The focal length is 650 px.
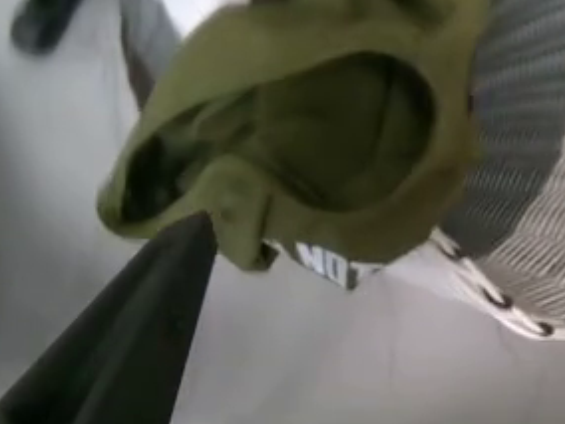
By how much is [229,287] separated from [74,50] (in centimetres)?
28.5

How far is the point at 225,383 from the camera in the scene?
72.1 cm

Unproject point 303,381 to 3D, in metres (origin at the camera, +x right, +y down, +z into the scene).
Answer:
(0.024, 0.195, 0.744)

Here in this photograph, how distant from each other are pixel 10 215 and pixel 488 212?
45.5 cm

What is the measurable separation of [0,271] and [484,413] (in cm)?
57.8

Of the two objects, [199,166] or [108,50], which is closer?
[199,166]

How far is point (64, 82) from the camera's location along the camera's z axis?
699 mm

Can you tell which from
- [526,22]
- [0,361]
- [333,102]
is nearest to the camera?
[333,102]

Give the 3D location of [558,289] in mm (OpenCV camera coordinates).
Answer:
(174, 49, 388)

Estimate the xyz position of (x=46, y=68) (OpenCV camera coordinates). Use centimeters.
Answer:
(-22.6, -13.9, 69.6)

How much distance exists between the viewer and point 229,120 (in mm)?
285

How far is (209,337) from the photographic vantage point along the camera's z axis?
715 millimetres

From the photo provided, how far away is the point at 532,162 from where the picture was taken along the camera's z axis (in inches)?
20.10

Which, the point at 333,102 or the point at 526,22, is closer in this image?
the point at 333,102

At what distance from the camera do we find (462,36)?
0.728ft

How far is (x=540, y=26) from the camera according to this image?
0.540 metres

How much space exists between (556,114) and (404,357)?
0.384m

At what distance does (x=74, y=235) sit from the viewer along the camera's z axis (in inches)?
27.31

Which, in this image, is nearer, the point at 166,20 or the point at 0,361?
the point at 166,20

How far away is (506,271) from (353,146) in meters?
0.217

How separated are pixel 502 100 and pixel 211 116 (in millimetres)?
383

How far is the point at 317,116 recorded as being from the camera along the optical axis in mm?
268

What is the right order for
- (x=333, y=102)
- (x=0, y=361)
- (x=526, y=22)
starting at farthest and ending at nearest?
1. (x=0, y=361)
2. (x=526, y=22)
3. (x=333, y=102)
